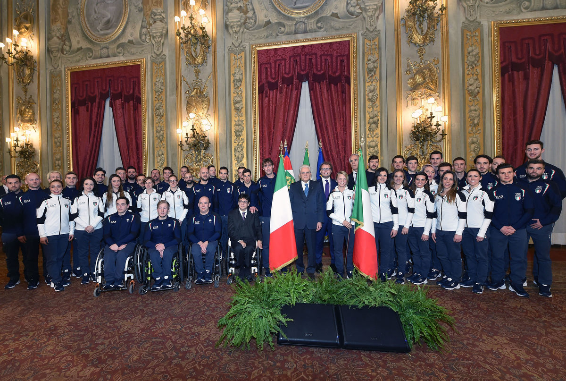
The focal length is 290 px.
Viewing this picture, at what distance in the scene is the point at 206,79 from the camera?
7.62 metres

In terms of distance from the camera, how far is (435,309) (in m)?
2.82

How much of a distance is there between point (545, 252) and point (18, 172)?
12307 millimetres

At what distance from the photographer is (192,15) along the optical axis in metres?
7.41

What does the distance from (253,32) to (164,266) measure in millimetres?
6076

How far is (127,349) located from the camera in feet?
9.14

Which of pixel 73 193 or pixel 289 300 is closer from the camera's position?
pixel 289 300

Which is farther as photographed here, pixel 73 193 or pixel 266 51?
pixel 266 51

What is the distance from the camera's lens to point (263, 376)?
2.39 meters

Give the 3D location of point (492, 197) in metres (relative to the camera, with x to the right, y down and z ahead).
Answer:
(2.81, 0.09, 3.95)

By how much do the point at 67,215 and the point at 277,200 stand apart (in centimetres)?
326

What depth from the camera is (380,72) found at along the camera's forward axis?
6859 millimetres

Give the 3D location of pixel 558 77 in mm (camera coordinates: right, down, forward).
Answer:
(5913, -2432, 6316)

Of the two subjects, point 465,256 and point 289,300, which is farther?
point 465,256

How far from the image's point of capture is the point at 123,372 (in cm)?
245

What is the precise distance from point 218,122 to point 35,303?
17.0 feet

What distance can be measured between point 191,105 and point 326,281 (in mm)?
6123

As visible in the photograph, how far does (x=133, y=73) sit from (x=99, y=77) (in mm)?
1049

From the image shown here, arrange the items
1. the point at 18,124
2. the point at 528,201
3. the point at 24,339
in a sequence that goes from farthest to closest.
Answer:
the point at 18,124, the point at 528,201, the point at 24,339

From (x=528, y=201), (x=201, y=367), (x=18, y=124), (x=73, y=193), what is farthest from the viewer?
(x=18, y=124)

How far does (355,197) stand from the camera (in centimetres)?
394

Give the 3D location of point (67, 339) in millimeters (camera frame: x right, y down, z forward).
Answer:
(-2184, 1507, 2982)

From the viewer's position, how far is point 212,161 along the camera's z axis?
7.58 metres
